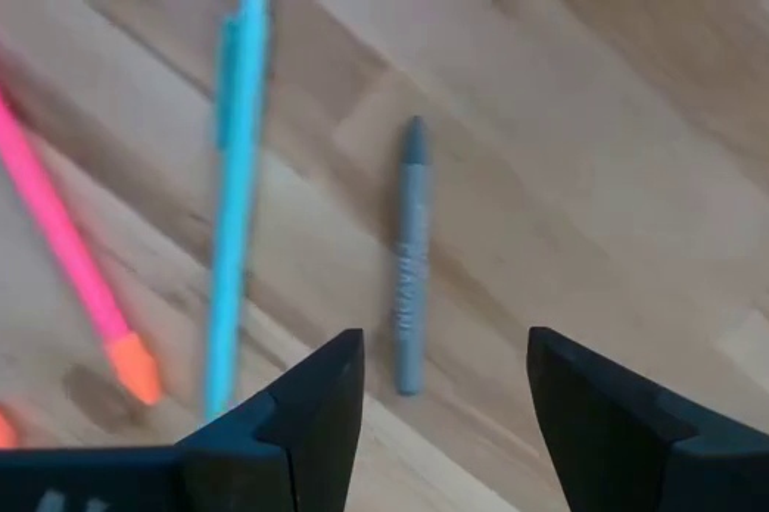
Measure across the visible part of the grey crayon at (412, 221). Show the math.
Actual size ≈ 9.1 cm
Edge pixels: (408, 395), (416, 117)
Size in the image = sqrt((416 - 408)^2 + (395 - 117)^2) = 278 px
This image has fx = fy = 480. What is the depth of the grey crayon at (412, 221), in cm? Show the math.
Distance from the camera = focal length * actual size / size in the image = 480 * 9.1 / 278 = 15.7 cm
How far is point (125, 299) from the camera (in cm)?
16.2
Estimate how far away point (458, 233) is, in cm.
15.3
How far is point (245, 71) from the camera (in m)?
0.140
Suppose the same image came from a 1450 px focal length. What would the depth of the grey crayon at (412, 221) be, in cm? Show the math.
Distance from the camera = focal length * actual size / size in the image = 1450 * 9.1 / 278 = 47.5 cm
